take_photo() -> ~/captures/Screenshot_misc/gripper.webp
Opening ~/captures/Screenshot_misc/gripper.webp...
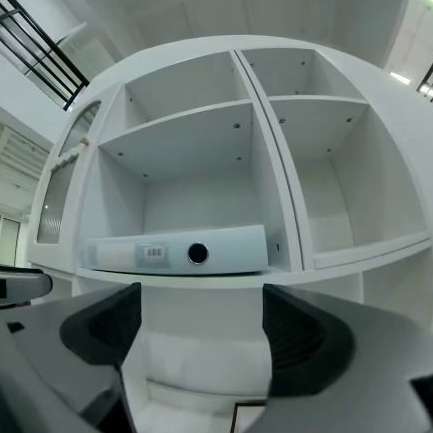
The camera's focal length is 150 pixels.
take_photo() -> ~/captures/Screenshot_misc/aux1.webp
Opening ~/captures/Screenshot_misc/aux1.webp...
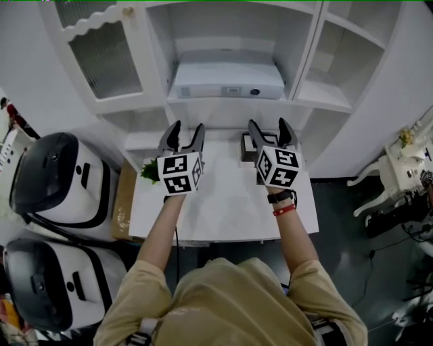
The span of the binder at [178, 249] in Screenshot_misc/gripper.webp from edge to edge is 6.2 cm.
